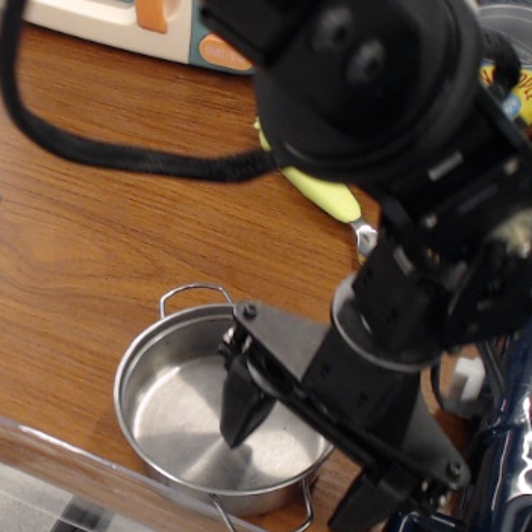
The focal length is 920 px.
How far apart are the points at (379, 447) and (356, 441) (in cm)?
0.9
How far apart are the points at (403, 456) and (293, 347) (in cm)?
5.5
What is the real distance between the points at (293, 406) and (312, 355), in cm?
2.6
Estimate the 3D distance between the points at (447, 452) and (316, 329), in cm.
6.4
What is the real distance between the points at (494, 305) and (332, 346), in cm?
6.1
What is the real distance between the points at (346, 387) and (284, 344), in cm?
3.3
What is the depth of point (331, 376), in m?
0.32
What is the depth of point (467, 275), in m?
0.24
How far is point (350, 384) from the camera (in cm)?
31.4
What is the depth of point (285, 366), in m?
0.34
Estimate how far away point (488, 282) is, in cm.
25.0
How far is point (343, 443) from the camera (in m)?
0.35
